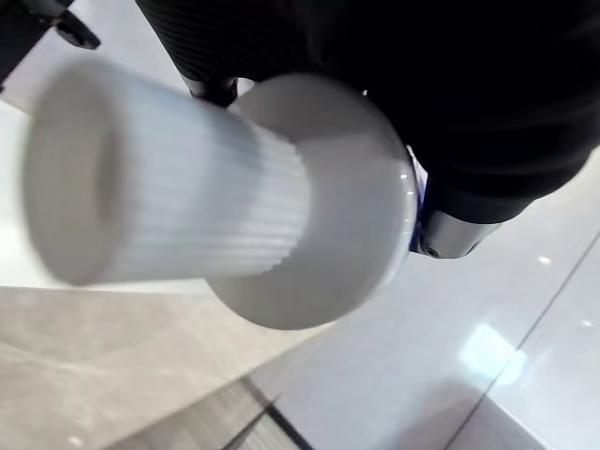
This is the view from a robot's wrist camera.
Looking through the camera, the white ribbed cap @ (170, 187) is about 4.8 cm away.
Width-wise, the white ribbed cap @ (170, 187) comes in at 3.7 cm.
